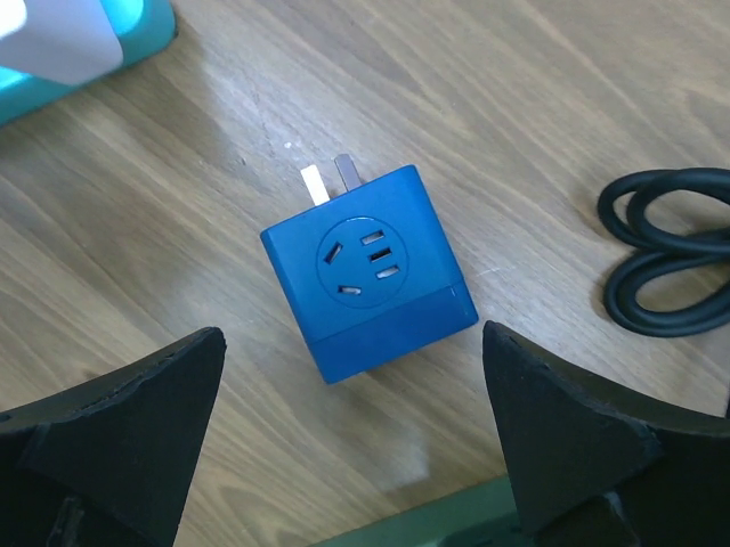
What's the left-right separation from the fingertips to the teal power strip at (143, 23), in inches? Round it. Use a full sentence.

To line the gripper up with the teal power strip at (143, 23), it needs to move 4 in left.

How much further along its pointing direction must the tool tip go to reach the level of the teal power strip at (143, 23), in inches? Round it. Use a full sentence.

Moving straight along its axis, the tool tip reaches the level of the teal power strip at (143, 23) after 5 in.

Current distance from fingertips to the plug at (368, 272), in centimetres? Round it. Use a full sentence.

The distance separating the plug at (368, 272) from the fingertips is 2 cm.

